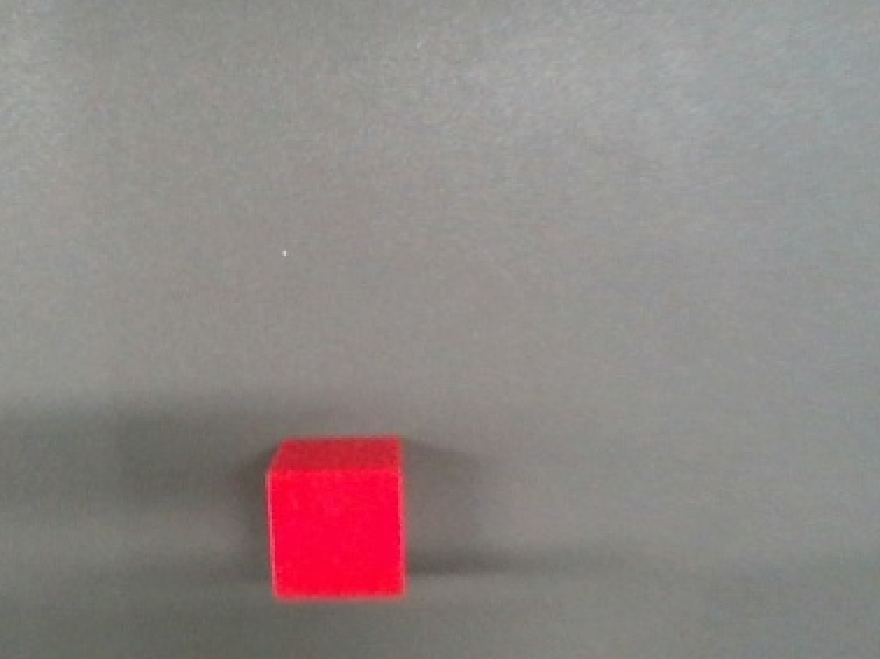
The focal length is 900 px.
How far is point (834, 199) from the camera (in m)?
0.247
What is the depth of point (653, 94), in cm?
24.5
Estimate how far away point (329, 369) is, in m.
0.260
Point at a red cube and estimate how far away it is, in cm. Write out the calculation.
Location: (334, 492)
Edge pixels: (271, 520), (403, 516)
Size in pixels = √((403 − 271)² + (520 − 516)²) = 132 px
Real size ≈ 3.3 cm
Distance = focal length × real size / size in pixels = 900 × 3.3 / 132 = 22.5 cm
